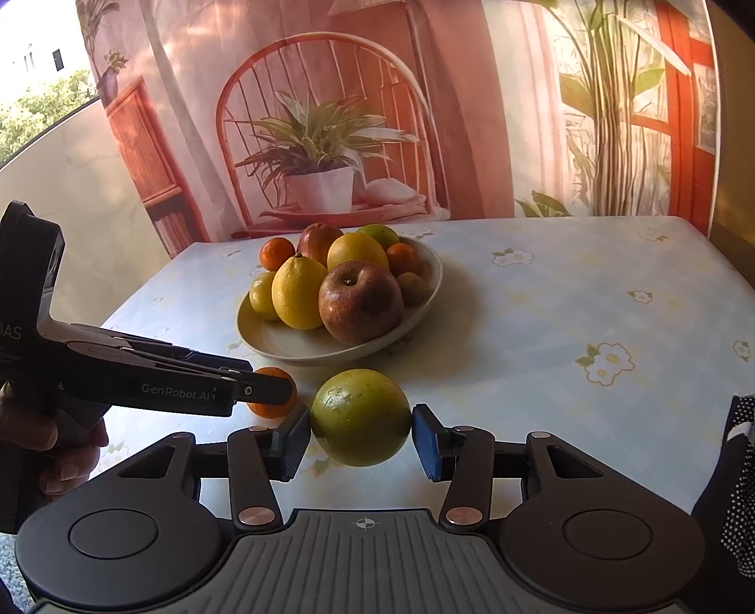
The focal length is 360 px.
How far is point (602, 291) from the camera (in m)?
0.264
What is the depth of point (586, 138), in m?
0.396
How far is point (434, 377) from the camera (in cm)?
24.6
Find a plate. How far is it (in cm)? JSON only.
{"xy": [276, 342], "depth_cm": 31.8}
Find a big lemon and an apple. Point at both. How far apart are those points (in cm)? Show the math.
Big lemon: pixel (297, 280), depth ~ 28.3 cm
Apple: pixel (360, 301), depth ~ 24.2 cm
Gap across the image ~ 5.5 cm
Depth gap = 28.3 - 24.2 = 4.1 cm
Straight-line distance = sqrt(gap across the image**2 + depth gap**2) = sqrt(5.5**2 + 4.1**2) = 6.9 cm
